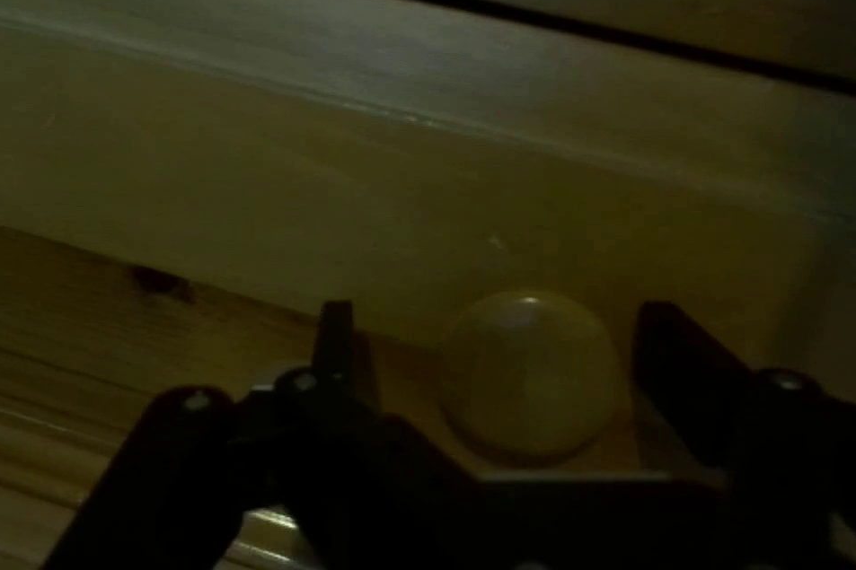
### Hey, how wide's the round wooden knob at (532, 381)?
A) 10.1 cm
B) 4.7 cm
B) 4.7 cm

